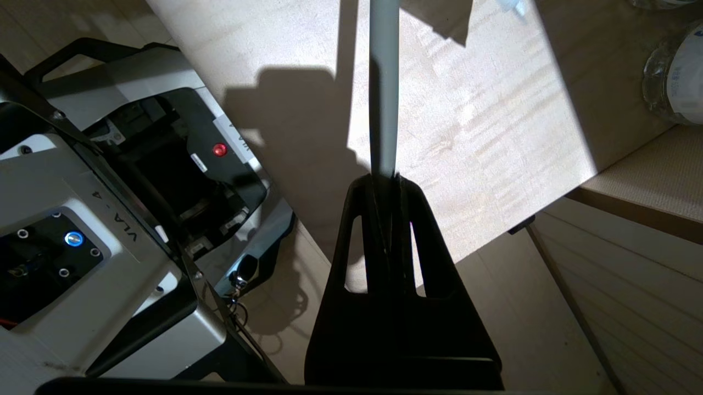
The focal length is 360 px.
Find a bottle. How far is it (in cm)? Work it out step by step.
Location: (672, 81)
Edge pixels: (672, 36), (672, 120)
Apparent span = 120 - 36 = 84 px
True span ≈ 5.6 cm
Distance from the camera = focal length × true span / apparent span = 360 × 5.6 / 84 = 24.0 cm
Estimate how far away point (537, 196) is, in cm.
26.4
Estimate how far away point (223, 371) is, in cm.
40.4
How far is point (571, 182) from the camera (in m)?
0.27
